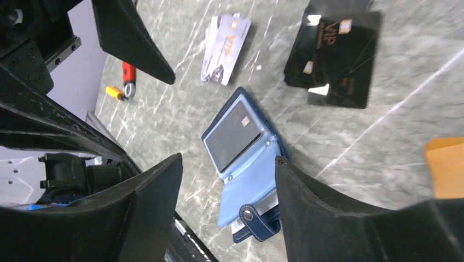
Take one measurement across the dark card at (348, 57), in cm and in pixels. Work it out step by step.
Physical size ≈ 5.1 cm
Opposite edges: (317, 54), (374, 60)
Size in the image = sqrt((374 - 317)^2 + (60 - 54)^2) = 57 px
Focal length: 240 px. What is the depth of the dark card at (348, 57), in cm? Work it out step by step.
Distance = focal length * physical size / size in the image = 240 * 5.1 / 57 = 21.5 cm
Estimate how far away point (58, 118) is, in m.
0.14
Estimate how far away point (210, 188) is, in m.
0.34
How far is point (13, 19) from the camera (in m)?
0.15
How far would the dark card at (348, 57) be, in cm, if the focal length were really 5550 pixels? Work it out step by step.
Distance = focal length * physical size / size in the image = 5550 * 5.1 / 57 = 496.6 cm
